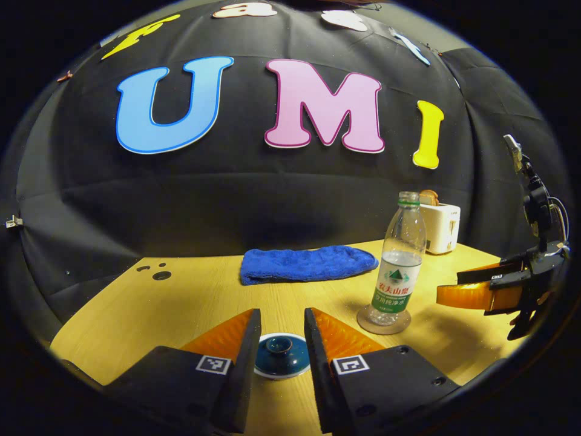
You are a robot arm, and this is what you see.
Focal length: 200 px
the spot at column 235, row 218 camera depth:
19.8 in
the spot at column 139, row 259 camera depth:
20.2 in
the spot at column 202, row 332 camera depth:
9.6 in
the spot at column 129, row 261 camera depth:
19.5 in
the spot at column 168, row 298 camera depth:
12.9 in
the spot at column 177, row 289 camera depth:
14.6 in
